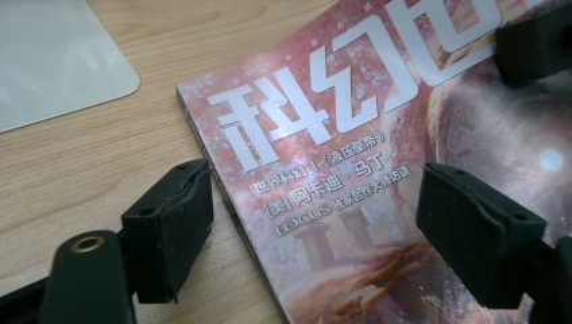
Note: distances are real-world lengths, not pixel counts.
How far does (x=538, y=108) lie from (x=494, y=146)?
0.024 m

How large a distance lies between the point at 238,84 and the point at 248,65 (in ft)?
0.043

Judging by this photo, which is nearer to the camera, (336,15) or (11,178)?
(11,178)

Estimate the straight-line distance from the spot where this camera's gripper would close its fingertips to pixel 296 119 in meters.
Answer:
0.029

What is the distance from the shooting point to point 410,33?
0.126m

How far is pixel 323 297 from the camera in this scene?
9.1cm

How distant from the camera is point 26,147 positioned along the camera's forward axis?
0.105 meters

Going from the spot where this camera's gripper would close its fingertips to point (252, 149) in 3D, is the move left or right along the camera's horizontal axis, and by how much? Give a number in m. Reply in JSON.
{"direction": "left", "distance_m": 0.023}

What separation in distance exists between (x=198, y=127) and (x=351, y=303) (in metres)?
0.085

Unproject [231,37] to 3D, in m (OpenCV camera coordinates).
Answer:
(-0.031, -0.072, 0.167)

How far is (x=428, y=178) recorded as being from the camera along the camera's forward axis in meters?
0.086

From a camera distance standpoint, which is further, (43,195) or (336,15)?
(336,15)

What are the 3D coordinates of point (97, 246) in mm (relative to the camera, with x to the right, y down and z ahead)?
(-37, 17, 58)

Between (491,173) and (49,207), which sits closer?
(49,207)

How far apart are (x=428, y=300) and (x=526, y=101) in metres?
0.093

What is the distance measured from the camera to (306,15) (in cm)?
19.8

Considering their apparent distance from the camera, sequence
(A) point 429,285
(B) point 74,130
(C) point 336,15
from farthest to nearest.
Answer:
(C) point 336,15 → (B) point 74,130 → (A) point 429,285

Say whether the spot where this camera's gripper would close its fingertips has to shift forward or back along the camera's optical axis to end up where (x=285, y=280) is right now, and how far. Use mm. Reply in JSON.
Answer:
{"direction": "back", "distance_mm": 21}

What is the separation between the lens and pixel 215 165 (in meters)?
0.110

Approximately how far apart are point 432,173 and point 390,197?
0.027 metres

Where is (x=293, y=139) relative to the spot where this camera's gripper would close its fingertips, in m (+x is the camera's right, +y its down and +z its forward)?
(-0.007, -0.017, 0.007)

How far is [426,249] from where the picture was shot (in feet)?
0.305

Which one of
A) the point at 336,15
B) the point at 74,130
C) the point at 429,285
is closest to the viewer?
the point at 429,285

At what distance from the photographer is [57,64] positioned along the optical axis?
0.130 m

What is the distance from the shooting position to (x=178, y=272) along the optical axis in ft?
0.221

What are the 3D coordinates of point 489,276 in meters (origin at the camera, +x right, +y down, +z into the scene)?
(0.044, 0.024, 0.062)
